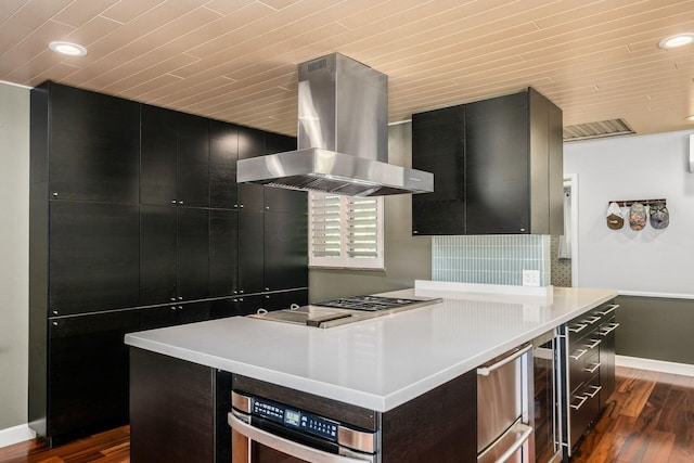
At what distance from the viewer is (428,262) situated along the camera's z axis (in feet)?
13.0

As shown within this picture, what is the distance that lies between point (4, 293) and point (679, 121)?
5229 millimetres

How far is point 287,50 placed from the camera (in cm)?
245

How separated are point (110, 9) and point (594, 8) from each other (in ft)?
6.76

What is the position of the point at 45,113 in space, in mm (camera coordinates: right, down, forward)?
(-1904, -745, 2969)

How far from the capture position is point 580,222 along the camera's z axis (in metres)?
4.85

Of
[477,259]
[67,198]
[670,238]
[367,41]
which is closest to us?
[367,41]

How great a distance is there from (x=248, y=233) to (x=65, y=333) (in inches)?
63.3

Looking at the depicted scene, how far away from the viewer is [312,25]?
2.16 m

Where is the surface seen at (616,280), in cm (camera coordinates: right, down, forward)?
(266, 48, 465)

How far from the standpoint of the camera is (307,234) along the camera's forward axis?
4.71 meters

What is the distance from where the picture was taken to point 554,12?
2.04 metres

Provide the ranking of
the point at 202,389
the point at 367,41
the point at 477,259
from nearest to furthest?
the point at 202,389, the point at 367,41, the point at 477,259

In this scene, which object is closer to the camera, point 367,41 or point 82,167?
point 367,41

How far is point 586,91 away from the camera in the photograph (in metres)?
3.13

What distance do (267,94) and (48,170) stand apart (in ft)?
4.79

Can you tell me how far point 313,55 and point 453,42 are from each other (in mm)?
729

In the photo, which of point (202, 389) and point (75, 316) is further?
point (75, 316)

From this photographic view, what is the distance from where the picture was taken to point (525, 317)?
245 centimetres

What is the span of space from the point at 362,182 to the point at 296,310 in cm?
79

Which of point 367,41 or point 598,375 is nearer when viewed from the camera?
point 367,41

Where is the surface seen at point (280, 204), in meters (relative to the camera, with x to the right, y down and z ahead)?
(-0.63, -0.26, 4.45)

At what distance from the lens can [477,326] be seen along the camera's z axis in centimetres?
216
